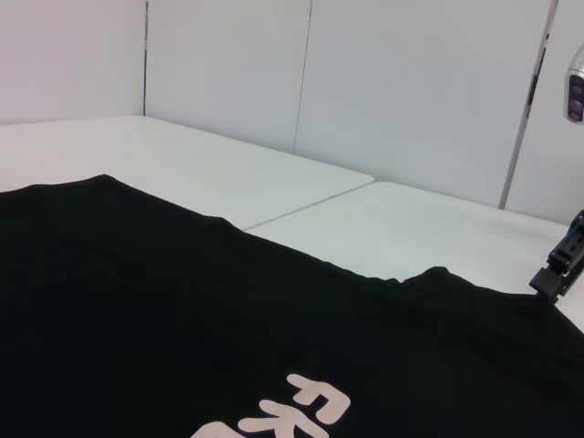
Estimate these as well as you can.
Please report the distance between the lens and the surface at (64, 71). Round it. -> 105cm
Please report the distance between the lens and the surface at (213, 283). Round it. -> 51cm
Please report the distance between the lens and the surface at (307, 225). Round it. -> 69cm
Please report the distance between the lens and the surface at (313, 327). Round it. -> 45cm
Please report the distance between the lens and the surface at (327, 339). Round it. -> 44cm
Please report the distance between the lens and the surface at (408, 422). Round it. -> 35cm
